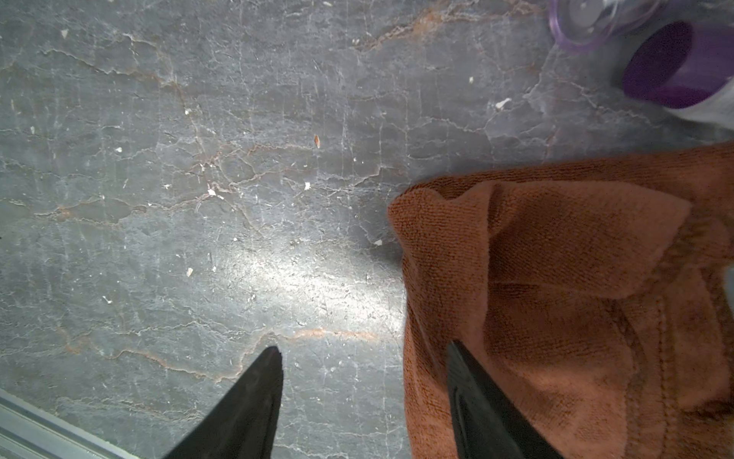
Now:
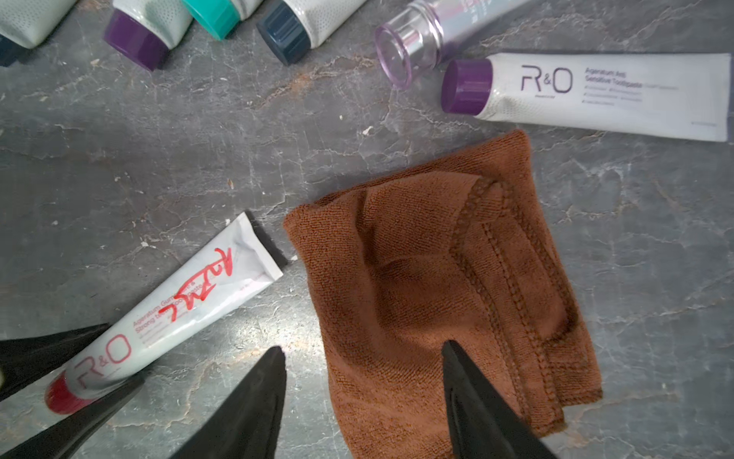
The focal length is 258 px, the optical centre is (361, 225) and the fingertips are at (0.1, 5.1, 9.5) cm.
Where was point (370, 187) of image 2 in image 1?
[507, 182]
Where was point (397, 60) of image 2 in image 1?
[590, 10]
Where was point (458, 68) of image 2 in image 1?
[695, 37]
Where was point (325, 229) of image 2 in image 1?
[454, 230]
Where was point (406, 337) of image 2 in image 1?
[516, 372]
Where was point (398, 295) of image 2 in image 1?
[516, 321]
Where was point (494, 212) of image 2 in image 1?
[710, 258]
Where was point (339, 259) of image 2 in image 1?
[466, 273]
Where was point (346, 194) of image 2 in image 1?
[477, 187]
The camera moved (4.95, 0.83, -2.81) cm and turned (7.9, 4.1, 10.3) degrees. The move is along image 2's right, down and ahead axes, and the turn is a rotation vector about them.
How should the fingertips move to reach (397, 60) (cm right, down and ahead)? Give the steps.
Same point in image 1: (590, 10)
Lens distortion: small
Corrected for the turn = (590, 10) rotated by (-7.9, -4.1, -10.3) degrees = (506, 44)
Shift in x = 506 - 397 = 109 px
Pixels from centre = 506 - 361 = 145 px
Depth = (focal length * move right - pixels from centre * move ahead) / shift = (258 * 4.95 - 145 * (-2.81)) / 109 = (1277.1 - (-407.45)) / 109 = 1684.55 / 109 = 15.5 cm
Right of the camera ≈ 2.1 cm
Down from the camera ≈ -9.2 cm
Offset = (right, down, depth) - fingertips = (2.1, -9.2, 15.5) - (0.1, 5.1, 9.5) = (2.0, -14.3, 6.0) cm
Would closing now pinch that exact spot? no
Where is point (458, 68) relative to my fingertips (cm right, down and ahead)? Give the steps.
Same point in image 1: (695, 37)
Lens distortion: small
Corrected for the turn = (695, 37) rotated by (-7.9, -4.1, -10.3) degrees = (595, 54)
Shift in x = 595 - 458 = 137 px
Pixels from centre = 595 - 361 = 234 px
Depth = (focal length * move right - pixels from centre * move ahead) / shift = (258 * 4.95 - 234 * (-2.81)) / 137 = (1277.1 - (-657.54)) / 137 = 1934.64 / 137 = 14.1 cm
Right of the camera ≈ 5.3 cm
Down from the camera ≈ -8.0 cm
Offset = (right, down, depth) - fingertips = (5.3, -8.0, 14.1) - (0.1, 5.1, 9.5) = (5.2, -13.1, 4.6) cm
Would closing now pinch that exact spot? no
